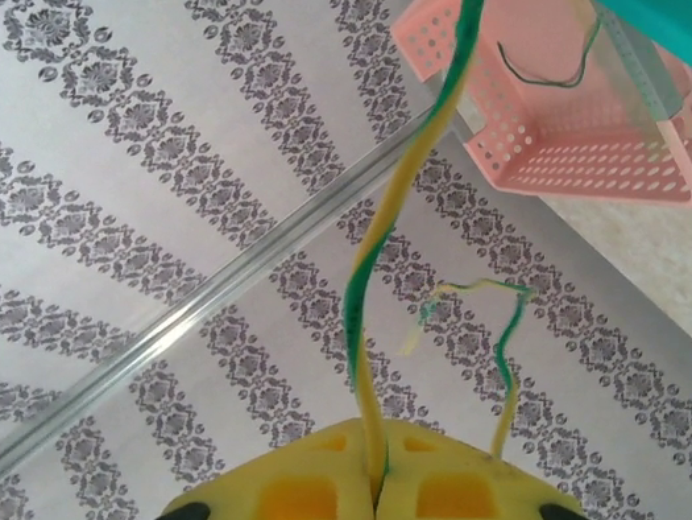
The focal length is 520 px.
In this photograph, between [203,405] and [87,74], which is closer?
[87,74]

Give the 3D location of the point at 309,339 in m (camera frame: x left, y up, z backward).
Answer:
(0.054, -0.118, -0.776)

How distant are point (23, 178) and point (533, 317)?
2.045 feet

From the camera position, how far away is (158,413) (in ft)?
2.584

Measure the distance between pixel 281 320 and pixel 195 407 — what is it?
0.177 m

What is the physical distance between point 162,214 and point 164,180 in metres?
0.055

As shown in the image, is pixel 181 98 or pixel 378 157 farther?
pixel 378 157

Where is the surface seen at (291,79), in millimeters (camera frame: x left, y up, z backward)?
(63, 211, -608)

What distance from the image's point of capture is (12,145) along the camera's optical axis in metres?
0.470

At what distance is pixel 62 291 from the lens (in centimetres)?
64.3

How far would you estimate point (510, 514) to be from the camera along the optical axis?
61mm

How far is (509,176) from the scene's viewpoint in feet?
1.821

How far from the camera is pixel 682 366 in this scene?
646 mm

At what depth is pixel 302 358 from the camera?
768mm

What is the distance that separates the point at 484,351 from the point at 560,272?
0.517 ft

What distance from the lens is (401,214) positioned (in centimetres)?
80.8

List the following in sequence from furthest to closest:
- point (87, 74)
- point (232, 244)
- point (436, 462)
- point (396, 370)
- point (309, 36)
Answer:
1. point (232, 244)
2. point (396, 370)
3. point (309, 36)
4. point (87, 74)
5. point (436, 462)

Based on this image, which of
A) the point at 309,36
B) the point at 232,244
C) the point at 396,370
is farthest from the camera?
the point at 232,244

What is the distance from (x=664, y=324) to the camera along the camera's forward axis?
0.666 meters

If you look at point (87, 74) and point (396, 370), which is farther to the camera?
point (396, 370)

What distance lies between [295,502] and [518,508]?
30mm

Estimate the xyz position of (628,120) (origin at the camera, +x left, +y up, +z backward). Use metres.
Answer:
(-0.242, 0.120, -0.428)

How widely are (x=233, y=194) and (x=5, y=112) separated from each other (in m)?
0.292
